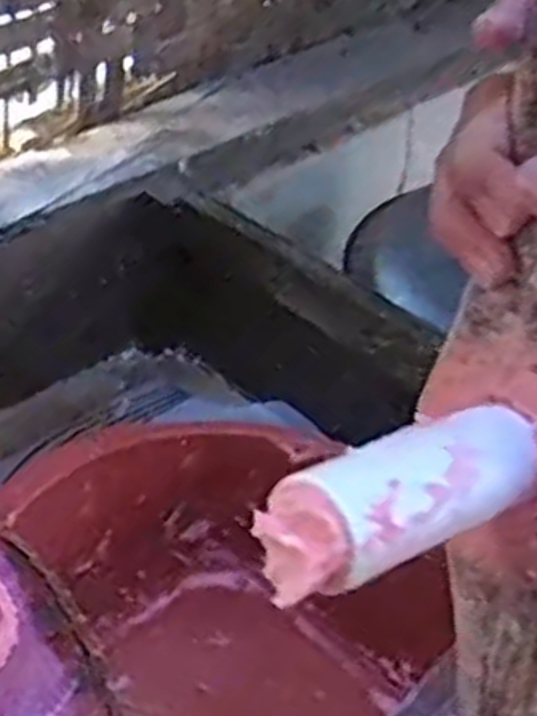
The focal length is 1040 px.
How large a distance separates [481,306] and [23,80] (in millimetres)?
855

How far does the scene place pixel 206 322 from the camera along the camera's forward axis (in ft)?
3.18

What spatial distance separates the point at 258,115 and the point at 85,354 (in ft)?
1.36

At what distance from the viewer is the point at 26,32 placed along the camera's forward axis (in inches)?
40.60

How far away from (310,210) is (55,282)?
40.5 cm

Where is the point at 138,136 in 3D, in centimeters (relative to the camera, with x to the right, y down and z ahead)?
(-14.9, -25.0, 116.9)

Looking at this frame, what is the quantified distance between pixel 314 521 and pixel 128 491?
1.746 feet

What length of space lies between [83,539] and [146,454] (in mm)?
80

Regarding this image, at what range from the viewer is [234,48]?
1288 millimetres

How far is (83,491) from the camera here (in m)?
0.76

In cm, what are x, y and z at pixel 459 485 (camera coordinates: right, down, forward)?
(5.0, 3.4, 28.3)

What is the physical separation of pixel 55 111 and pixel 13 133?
2.20 inches

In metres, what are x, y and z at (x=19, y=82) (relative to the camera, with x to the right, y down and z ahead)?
(-0.259, -0.286, 1.063)

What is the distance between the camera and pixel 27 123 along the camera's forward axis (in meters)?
1.10

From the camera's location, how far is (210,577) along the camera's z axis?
828mm

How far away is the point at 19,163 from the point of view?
1.09 metres

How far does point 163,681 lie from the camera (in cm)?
77.7

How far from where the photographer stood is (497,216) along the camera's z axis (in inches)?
11.62
